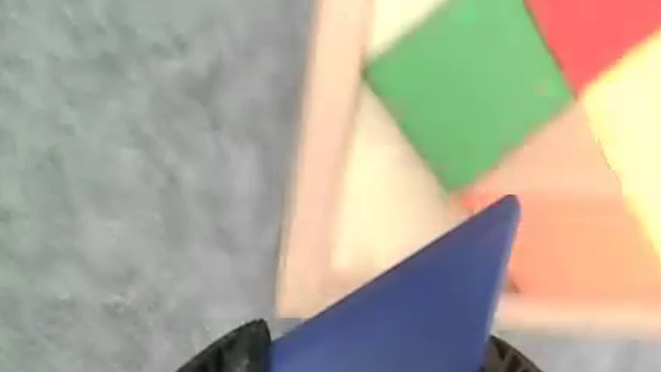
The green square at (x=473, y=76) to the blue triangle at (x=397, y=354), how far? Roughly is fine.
Approximately 7cm
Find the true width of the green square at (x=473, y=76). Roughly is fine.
Approximately 4cm
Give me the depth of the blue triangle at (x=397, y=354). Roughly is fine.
Approximately 12cm
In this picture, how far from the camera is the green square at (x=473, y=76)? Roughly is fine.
Approximately 15cm
